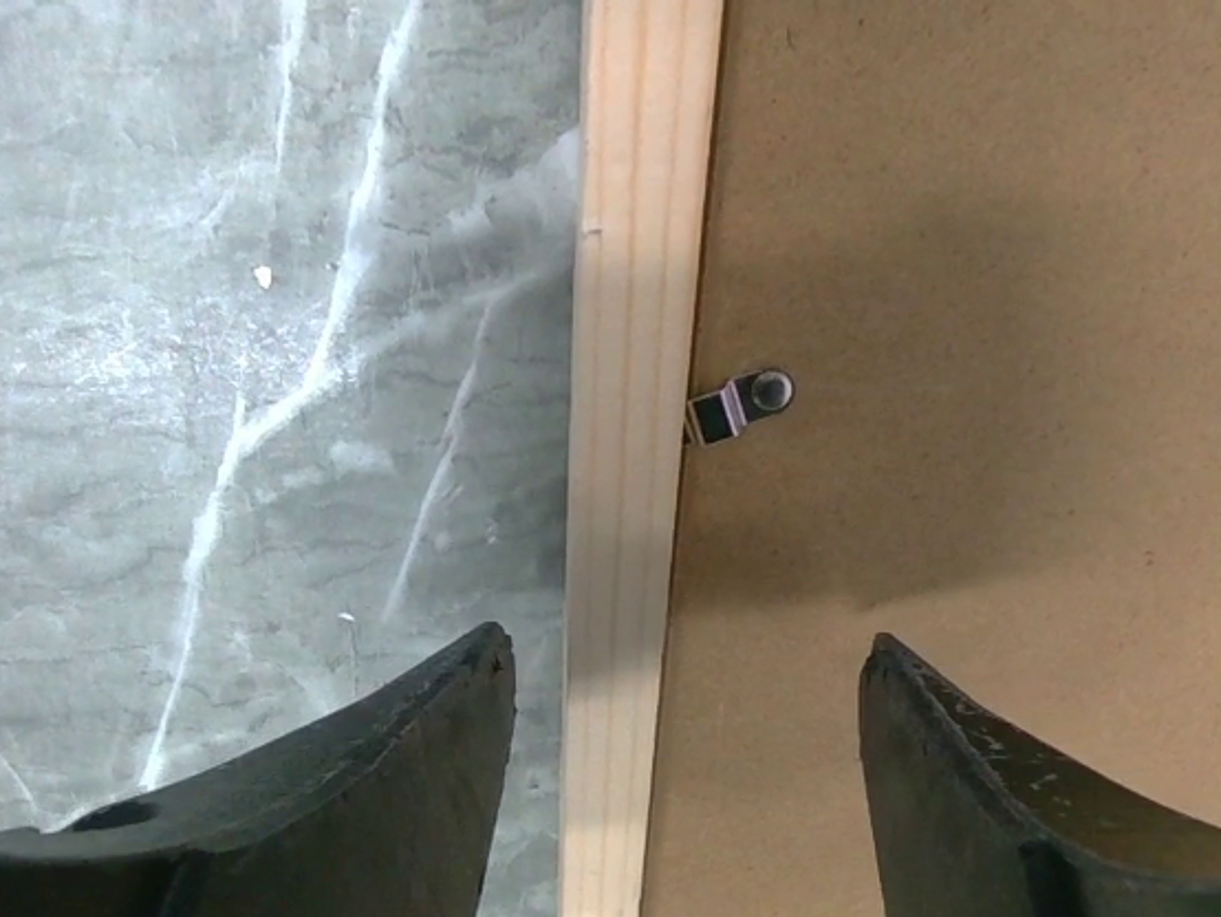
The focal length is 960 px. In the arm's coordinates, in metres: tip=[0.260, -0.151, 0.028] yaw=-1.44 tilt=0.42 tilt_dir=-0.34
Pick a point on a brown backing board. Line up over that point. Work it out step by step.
Brown backing board: at (1191, 270)
Where the gripper would land: (673, 602)
Error right in the image ≈ 0.081 m
Error up in the image ≈ 0.054 m
Image right, in the arm's axes = (cos(yaw), sin(yaw)) = (cos(-1.44), sin(-1.44)) = (0.130, -0.991)
Image up, in the arm's axes = (-sin(yaw), cos(yaw)) = (0.991, 0.130)
Move = error right · image right + error up · image up = 0.081 · (0.130, -0.991) + 0.054 · (0.991, 0.130) = (0.064, -0.073) m
Goal = tip + move = (0.260, -0.151) + (0.064, -0.073) = (0.324, -0.224) m
Length of the move = √(0.064² + (-0.073)²) = 0.097 m
Lined up to begin with (within 0.02 m)? 0.097 ≥ 0.02, so no
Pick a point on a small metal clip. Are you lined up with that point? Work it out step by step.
Small metal clip: at (757, 395)
Where the gripper would land: (673, 602)
Error right in the image ≈ 0.014 m
Error up in the image ≈ 0.037 m
Image right, in the arm's axes = (cos(yaw), sin(yaw)) = (cos(-1.44), sin(-1.44)) = (0.130, -0.991)
Image up, in the arm's axes = (-sin(yaw), cos(yaw)) = (0.991, 0.130)
Move = error right · image right + error up · image up = 0.014 · (0.130, -0.991) + 0.037 · (0.991, 0.130) = (0.038, -0.009) m
Goal = tip + move = (0.260, -0.151) + (0.038, -0.009) = (0.298, -0.160) m
Length of the move = √(0.038² + (-0.009)²) = 0.039 m
Lined up (within 0.02 m)? 0.039 ≥ 0.02, so no
